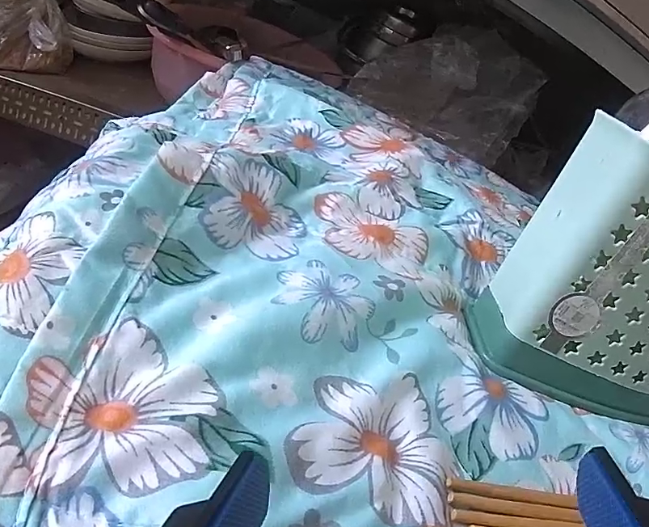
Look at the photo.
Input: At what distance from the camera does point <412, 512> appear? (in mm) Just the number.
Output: 160
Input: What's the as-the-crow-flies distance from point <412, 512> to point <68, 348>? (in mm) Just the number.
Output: 137
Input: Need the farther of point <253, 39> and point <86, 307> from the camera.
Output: point <253, 39>
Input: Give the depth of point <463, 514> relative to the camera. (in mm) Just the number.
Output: 165
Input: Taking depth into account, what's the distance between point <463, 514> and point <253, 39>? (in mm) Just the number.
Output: 704
